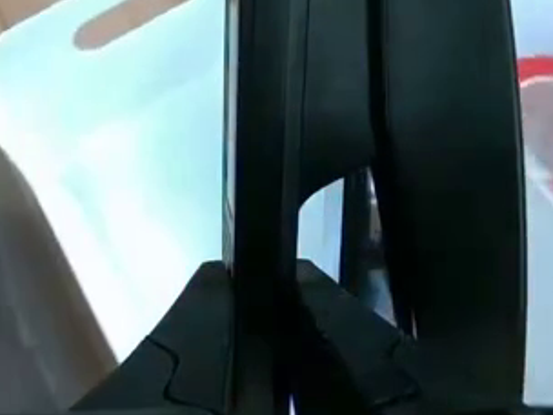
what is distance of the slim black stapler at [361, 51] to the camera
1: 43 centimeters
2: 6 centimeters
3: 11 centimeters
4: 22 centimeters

3: 11 centimeters

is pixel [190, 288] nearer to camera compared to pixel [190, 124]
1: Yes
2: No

1: Yes

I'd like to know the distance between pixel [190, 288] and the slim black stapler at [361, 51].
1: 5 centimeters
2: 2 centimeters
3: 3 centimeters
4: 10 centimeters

1: 5 centimeters

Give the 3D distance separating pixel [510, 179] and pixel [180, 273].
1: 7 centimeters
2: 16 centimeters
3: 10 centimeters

2: 16 centimeters

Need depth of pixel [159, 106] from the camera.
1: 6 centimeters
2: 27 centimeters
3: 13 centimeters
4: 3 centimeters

2: 27 centimeters

